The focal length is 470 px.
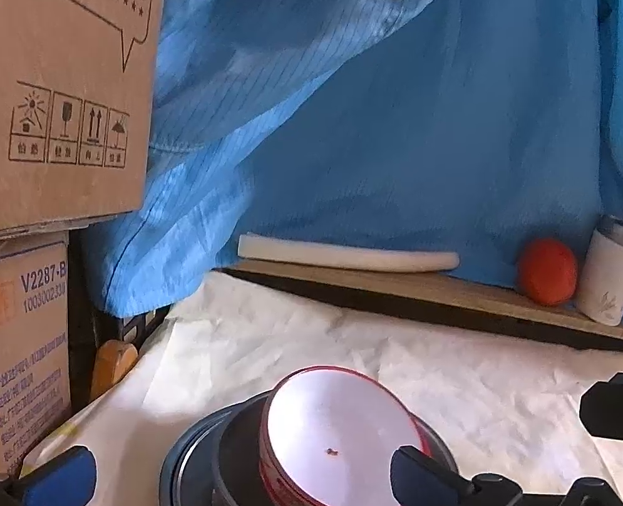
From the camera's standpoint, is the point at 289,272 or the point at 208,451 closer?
the point at 208,451

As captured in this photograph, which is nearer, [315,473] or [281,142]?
[315,473]

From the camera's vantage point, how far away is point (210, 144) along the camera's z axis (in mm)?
315

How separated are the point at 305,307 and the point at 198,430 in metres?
0.23

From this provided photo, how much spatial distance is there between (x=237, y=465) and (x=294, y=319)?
26.7cm

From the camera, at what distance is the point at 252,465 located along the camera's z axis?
206 millimetres

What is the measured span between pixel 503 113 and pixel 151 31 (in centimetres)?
37.3

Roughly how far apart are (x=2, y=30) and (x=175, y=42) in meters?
0.17

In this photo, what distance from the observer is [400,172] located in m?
0.49

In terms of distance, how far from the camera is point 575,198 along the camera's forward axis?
17.99 inches

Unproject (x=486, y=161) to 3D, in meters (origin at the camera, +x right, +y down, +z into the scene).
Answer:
(0.190, -0.104, 0.479)

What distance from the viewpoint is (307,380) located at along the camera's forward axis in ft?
0.78

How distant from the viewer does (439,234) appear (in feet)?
1.68

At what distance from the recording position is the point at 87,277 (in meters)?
0.30

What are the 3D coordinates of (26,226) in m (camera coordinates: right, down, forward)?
(-0.102, -0.013, 0.149)

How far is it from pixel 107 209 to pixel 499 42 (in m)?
0.44

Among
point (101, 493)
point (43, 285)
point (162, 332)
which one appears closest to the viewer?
point (101, 493)

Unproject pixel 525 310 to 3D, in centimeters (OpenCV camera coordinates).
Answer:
(22.5, 5.1, 45.3)

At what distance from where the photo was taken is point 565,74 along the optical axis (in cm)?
41.5

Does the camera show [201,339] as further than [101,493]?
Yes

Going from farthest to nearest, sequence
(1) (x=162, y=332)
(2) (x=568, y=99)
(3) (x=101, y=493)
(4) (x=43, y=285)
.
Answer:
(2) (x=568, y=99), (1) (x=162, y=332), (4) (x=43, y=285), (3) (x=101, y=493)

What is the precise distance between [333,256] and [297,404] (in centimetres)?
24.4

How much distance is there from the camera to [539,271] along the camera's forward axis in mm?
457
